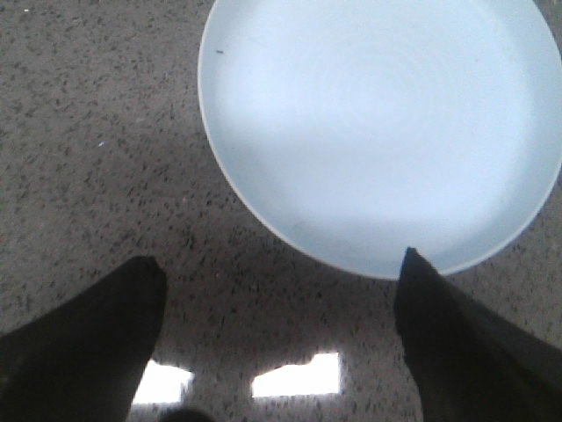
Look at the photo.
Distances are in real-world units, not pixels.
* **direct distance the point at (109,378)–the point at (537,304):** 21.2 centimeters
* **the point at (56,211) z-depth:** 20.0 centimeters
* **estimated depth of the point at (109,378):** 8.4 centimeters
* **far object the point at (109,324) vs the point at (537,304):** the point at (537,304)
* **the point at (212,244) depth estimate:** 20.5 centimeters
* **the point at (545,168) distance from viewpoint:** 22.7 centimeters
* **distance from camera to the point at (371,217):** 21.7 centimeters
